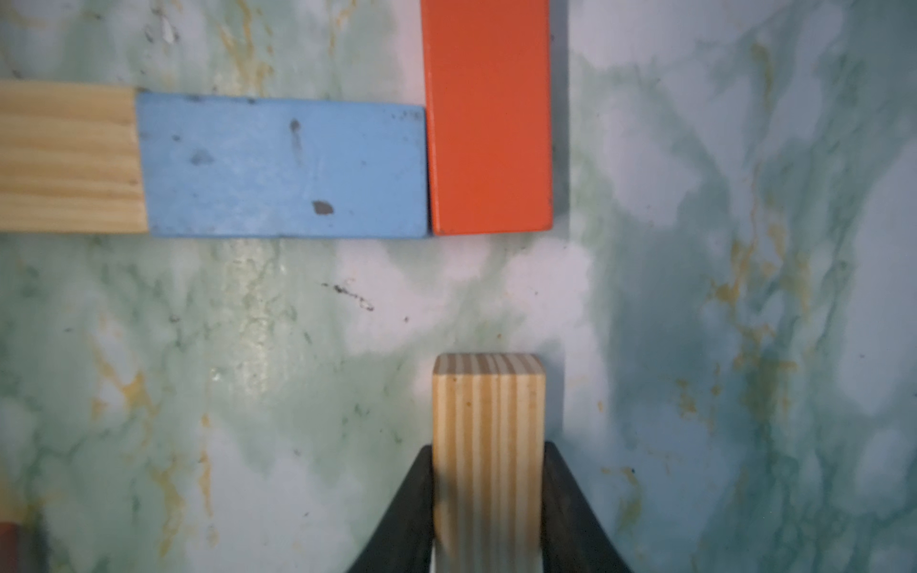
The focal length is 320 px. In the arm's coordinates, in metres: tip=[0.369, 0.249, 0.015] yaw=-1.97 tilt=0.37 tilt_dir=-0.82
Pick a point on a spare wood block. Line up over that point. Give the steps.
Spare wood block: pixel (489, 397)
Going straight down, the gripper lands at: (477, 463)
Offset right in the image: about 0.000 m
Offset up in the image: about 0.025 m
Image right, in the arm's axes = (cos(yaw), sin(yaw)) = (cos(-1.97), sin(-1.97)) = (-0.389, -0.921)
Image up, in the arm's axes = (-sin(yaw), cos(yaw)) = (0.921, -0.389)
Move = offset right * image right + offset up * image up = 0.000 * (-0.389, -0.921) + 0.025 * (0.921, -0.389) = (0.023, -0.010) m
New position = tip + move = (0.369, 0.249) + (0.023, -0.010) = (0.392, 0.239) m
Distance to move = sqrt(0.023^2 + (-0.010)^2) = 0.025 m
Lined up already (within 0.02 m)? 0.025 >= 0.02, so no
